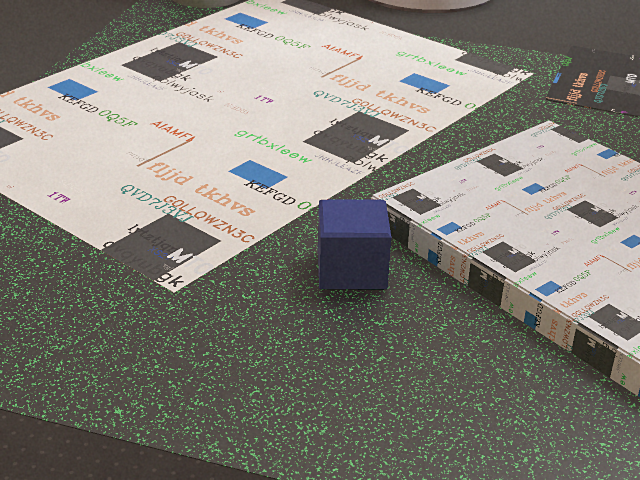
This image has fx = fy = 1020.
Looking at this photo, what's the depth of the block @ (353, 244), in mm? Digits only. Answer: 414
How much distance lies between the block @ (353, 244) and the point at (469, 73), point to point, in mm? Digits only. Answer: 237
How do the point at (56, 217) and the point at (361, 376) compare, which is closer to the camera? Answer: point at (361, 376)
